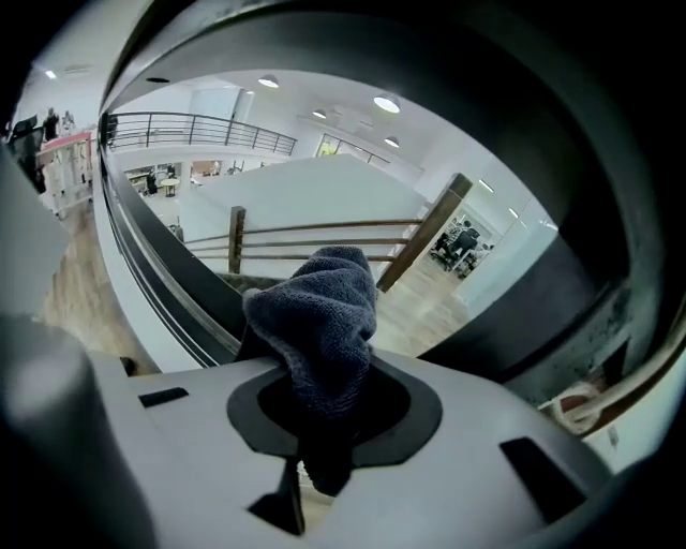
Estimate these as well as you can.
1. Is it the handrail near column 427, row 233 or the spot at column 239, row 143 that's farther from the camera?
spot at column 239, row 143
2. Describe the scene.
A wide, fisheye view from a gripper shows a dark bundle of fabric in front of a bright, multi-level indoor space. Behind it are railings, white walls and round ceiling lights. Office chairs and a wood-look floor can be seen in the background.
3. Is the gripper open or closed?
Closed on a dark cloth
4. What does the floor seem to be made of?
The floor seems to be made of wood or wood-look planks.
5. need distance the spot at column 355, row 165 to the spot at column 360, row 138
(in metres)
5.94
